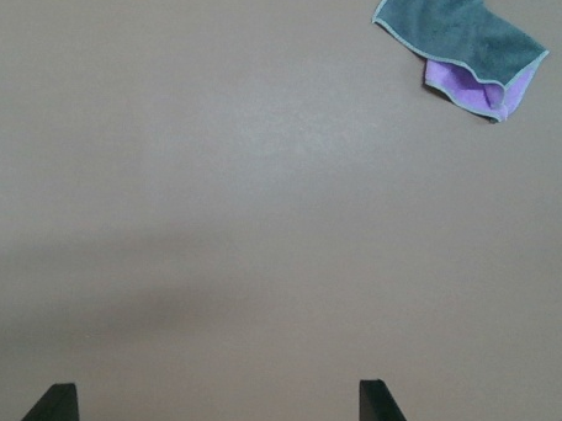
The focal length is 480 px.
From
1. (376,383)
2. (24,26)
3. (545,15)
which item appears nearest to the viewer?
(376,383)

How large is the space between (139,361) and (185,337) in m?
0.067

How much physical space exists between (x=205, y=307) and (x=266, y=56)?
0.331m

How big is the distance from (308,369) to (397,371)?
0.120 metres

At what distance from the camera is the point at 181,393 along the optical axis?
2.028 ft

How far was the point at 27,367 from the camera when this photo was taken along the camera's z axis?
59.4cm

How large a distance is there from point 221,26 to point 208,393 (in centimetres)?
47.4

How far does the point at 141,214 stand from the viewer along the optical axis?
0.598 m

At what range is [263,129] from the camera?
0.607 m

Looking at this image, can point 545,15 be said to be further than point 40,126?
Yes

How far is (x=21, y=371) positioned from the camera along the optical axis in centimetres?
59.3

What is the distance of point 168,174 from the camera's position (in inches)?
23.54

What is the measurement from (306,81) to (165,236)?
0.875 ft

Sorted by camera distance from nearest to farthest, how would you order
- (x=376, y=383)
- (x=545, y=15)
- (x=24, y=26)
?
(x=376, y=383) → (x=24, y=26) → (x=545, y=15)

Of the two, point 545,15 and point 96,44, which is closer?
point 96,44

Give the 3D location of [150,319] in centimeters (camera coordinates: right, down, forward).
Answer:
(-16.9, 14.1, 60.7)

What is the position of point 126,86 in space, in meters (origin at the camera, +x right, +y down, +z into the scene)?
(-0.194, -0.155, 0.585)

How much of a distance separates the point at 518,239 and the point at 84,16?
2.068 feet

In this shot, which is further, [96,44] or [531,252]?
[531,252]

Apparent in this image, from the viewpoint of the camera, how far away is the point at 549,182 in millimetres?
653

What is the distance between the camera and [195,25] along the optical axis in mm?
590

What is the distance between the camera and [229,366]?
623 mm

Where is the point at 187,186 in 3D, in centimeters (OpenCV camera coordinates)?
(-11.9, -3.1, 60.2)
